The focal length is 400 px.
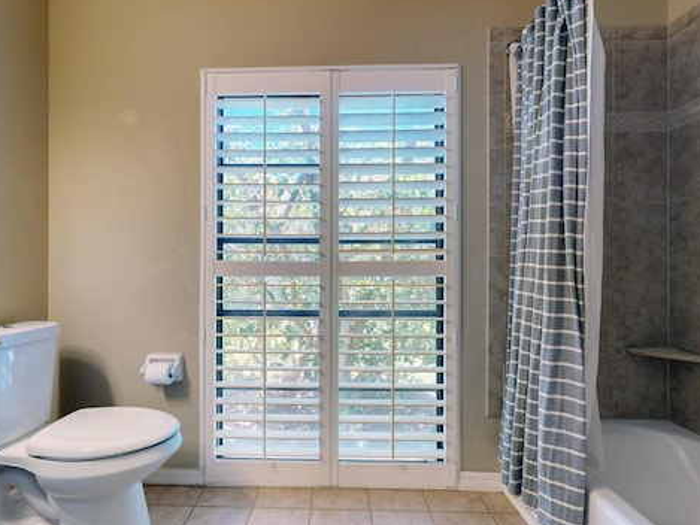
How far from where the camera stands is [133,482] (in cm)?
127

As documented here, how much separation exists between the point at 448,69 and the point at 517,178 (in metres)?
0.59

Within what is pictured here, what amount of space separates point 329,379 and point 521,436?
0.79 metres

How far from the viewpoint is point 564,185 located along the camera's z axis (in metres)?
1.32

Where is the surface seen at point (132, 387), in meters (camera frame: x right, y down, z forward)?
(-1.03, 0.59, 1.85)

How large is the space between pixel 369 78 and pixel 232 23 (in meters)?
0.69

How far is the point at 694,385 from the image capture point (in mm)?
1724

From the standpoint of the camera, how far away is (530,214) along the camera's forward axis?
1.50 metres

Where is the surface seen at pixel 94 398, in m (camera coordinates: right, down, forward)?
(-1.22, 0.65, 1.85)

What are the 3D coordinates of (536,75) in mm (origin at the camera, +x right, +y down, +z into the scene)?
(676, -683, 1513)

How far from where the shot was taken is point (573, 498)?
1.24 meters

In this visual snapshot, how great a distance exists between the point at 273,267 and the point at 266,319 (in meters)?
0.24

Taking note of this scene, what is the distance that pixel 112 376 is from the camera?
6.06 feet

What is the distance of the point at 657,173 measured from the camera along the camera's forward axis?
1848 mm

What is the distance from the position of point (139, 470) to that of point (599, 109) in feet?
6.03

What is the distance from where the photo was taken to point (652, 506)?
5.30 ft

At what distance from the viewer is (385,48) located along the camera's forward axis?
1857mm

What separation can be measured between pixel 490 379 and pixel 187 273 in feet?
4.84
